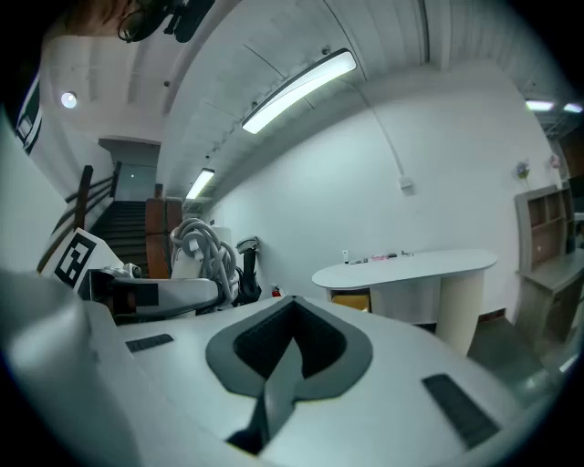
(1) The desk at (411, 268) from the spot at (343, 163), distance?
Options: 87 inches | 393 inches | 41 inches | 185 inches
Solution: 41 inches
(2) Give the 3D distance separating the spot at (406, 145) and the spot at (293, 268).
Options: 66 inches | 102 inches
Solution: 66 inches
(3) Need to know the nearer one: the desk at (411, 268) or the spot at (293, 268).
Options: the desk at (411, 268) | the spot at (293, 268)
Solution: the desk at (411, 268)
(4) How far is the spot at (238, 247) to the spot at (405, 261)?
Options: 65 inches | 35 inches
Solution: 65 inches
